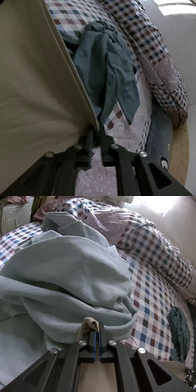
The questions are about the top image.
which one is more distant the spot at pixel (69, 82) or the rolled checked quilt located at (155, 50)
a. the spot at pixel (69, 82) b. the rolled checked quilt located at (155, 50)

b. the rolled checked quilt located at (155, 50)

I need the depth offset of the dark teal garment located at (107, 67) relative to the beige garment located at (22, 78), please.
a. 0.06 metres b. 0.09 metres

b. 0.09 metres

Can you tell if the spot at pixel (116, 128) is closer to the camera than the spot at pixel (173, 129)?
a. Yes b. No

a. Yes

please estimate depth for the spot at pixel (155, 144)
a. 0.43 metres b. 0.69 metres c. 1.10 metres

a. 0.43 metres

